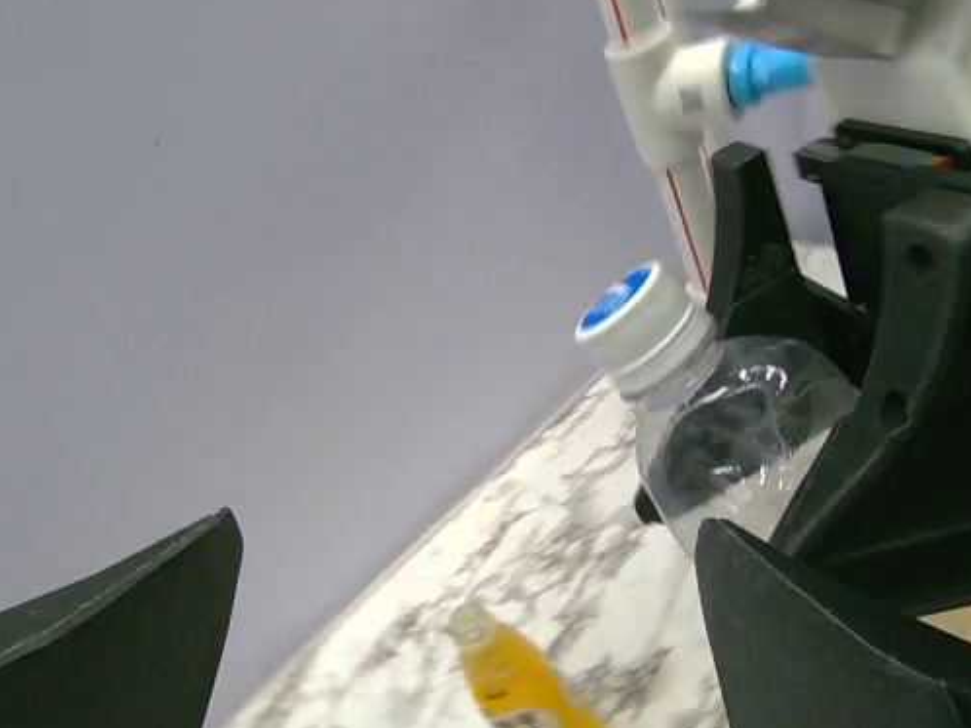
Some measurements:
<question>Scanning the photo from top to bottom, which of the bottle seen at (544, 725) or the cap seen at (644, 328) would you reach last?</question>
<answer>The bottle</answer>
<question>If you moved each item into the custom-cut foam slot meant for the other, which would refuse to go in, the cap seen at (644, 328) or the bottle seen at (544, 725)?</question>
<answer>The bottle</answer>
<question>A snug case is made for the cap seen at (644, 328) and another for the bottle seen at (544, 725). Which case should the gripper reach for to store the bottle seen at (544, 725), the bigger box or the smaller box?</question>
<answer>The bigger box</answer>
